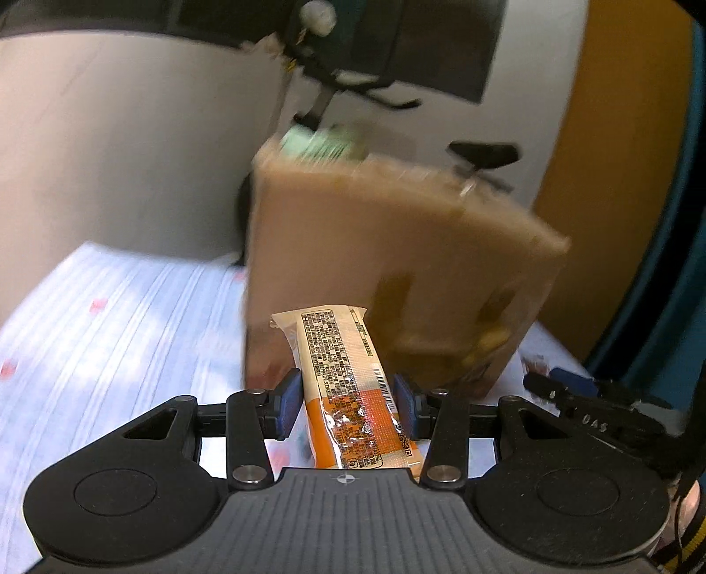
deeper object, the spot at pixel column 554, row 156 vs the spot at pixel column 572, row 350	spot at pixel column 572, row 350
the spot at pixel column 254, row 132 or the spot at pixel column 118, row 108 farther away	spot at pixel column 254, row 132
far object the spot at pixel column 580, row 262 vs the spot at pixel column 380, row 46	spot at pixel column 380, row 46
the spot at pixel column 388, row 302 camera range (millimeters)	243
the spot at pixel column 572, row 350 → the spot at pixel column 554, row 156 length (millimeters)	473
